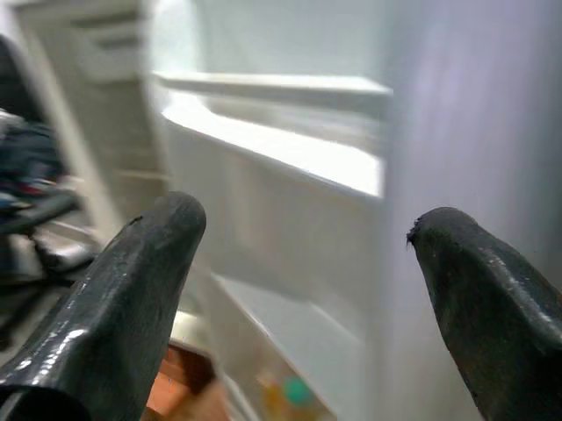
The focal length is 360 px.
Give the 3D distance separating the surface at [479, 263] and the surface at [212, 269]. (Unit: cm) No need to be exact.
46
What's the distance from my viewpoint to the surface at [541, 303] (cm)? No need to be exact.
6
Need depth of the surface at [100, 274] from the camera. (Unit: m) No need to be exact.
0.06
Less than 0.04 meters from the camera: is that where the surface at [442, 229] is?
no
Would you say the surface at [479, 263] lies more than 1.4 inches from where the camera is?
yes
